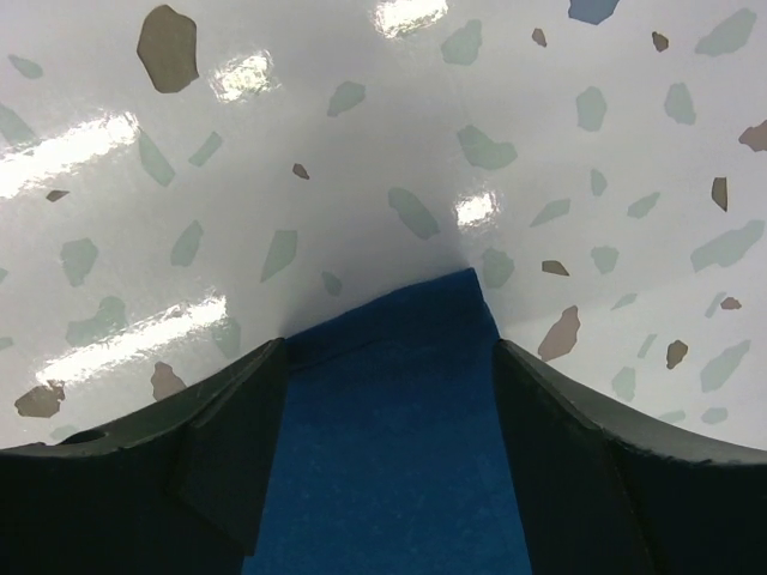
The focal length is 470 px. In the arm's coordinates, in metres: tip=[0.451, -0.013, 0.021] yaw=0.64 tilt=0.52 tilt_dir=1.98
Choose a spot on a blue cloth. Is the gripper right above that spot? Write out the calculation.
Blue cloth: pixel (390, 484)
Going straight down, the gripper lands at: (387, 345)
Error right in the image ≈ 0.001 m
Error up in the image ≈ -0.061 m
Image right, in the arm's axes = (cos(yaw), sin(yaw)) = (cos(0.64), sin(0.64)) = (0.802, 0.597)
Image up, in the arm's axes = (-sin(yaw), cos(yaw)) = (-0.597, 0.802)
Move = error right · image right + error up · image up = 0.001 · (0.802, 0.597) + (-0.061) · (-0.597, 0.802) = (0.037, -0.048) m
Target = tip + move = (0.451, -0.013) + (0.037, -0.048) = (0.488, -0.061) m
Distance to move = √(0.037² + (-0.048)²) = 0.061 m
Lined up (within 0.02 m)? 0.061 ≥ 0.02, so no
